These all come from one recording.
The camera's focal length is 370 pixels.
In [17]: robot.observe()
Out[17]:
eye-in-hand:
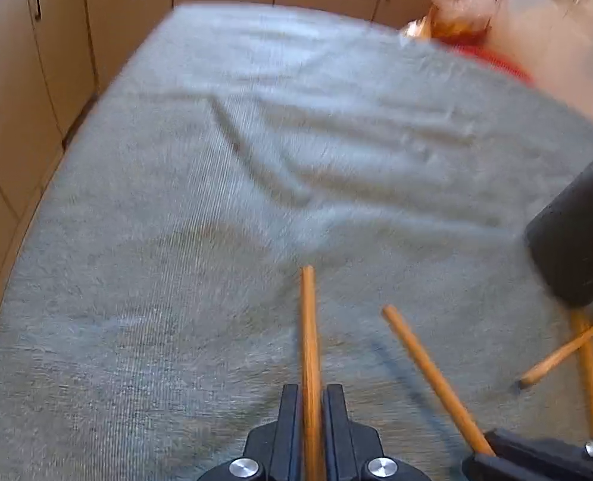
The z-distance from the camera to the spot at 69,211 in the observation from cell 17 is 16.8 cm.
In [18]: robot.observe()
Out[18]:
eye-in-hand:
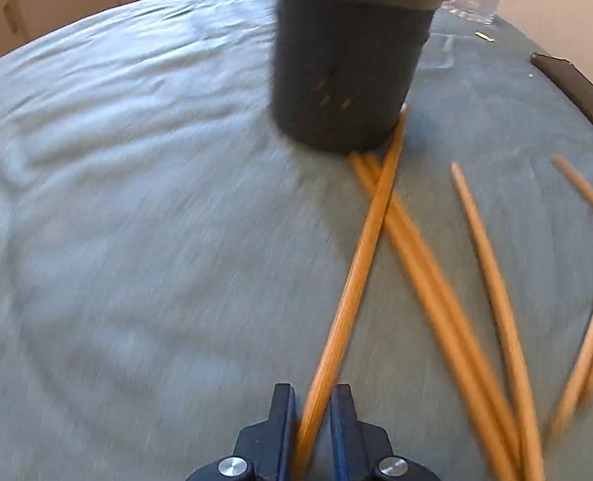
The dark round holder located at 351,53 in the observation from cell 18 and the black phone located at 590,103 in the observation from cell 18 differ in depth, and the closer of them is the dark round holder.
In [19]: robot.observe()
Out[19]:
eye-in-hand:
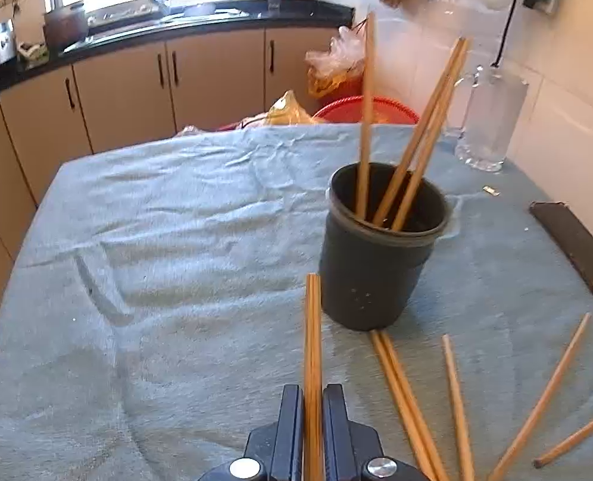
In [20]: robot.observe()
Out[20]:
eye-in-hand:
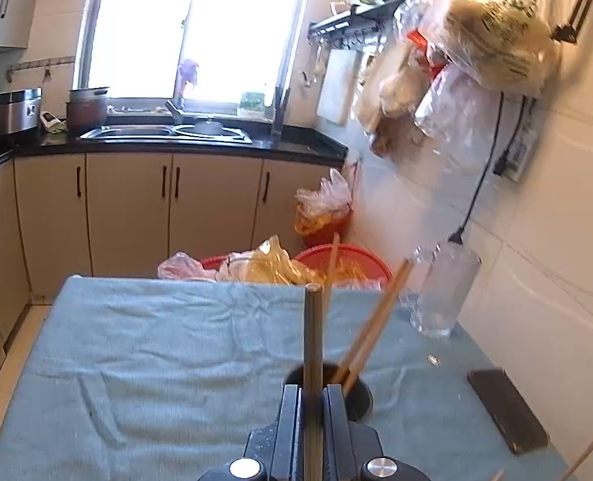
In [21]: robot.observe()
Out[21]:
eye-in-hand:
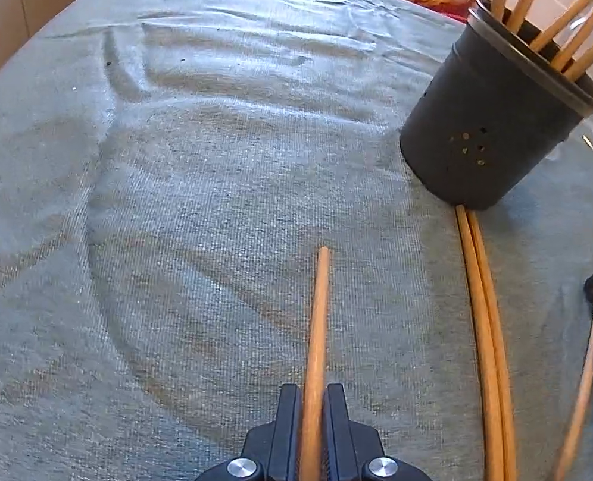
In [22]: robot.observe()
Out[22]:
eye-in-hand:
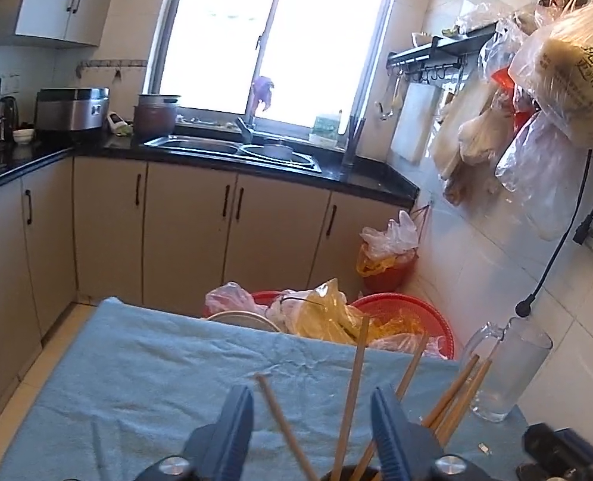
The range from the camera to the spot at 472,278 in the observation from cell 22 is 91.3 cm.
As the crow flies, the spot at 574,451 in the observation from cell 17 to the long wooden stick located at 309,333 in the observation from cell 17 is 12.0 cm.
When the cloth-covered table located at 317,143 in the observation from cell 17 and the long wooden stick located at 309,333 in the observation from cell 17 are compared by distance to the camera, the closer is the long wooden stick.
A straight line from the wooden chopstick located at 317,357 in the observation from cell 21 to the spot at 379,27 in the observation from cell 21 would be 32.4 cm long.
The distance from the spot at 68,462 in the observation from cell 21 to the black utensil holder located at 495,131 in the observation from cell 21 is 21.8 cm.
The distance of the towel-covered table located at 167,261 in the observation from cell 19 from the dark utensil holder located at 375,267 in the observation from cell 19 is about 18.8 cm.
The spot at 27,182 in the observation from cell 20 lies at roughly 122.0 cm from the camera.
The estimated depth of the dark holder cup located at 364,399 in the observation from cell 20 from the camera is 29.7 cm.
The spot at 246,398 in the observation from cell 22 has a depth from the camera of 11.0 cm.
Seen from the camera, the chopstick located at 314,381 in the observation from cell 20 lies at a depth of 10.9 cm.
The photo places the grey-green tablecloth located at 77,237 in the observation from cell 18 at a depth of 15.7 cm.
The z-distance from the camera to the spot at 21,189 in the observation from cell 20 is 122.2 cm.
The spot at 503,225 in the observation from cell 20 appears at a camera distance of 67.3 cm.
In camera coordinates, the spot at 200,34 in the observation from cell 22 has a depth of 171.9 cm.
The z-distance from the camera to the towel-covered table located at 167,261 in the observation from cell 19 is 31.4 cm.
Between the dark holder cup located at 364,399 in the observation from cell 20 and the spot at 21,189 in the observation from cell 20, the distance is 158.1 cm.
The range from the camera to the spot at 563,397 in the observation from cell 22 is 49.1 cm.
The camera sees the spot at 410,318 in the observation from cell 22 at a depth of 95.0 cm.
